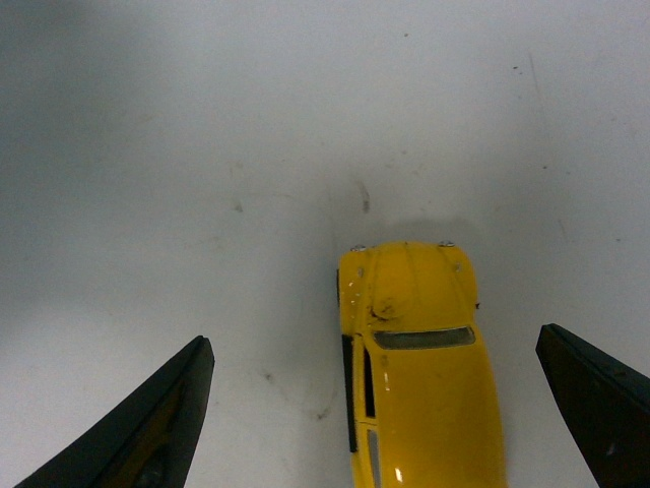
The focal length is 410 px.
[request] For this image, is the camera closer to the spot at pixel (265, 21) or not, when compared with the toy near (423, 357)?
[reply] No.
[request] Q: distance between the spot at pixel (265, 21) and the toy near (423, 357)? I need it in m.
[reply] ~0.173 m.
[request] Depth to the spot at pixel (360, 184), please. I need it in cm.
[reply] ~17.0 cm.
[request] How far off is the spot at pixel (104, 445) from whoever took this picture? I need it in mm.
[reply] ~63 mm.
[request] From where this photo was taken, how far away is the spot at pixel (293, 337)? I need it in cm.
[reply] ~14.8 cm.
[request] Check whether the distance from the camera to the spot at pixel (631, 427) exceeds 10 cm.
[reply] No.
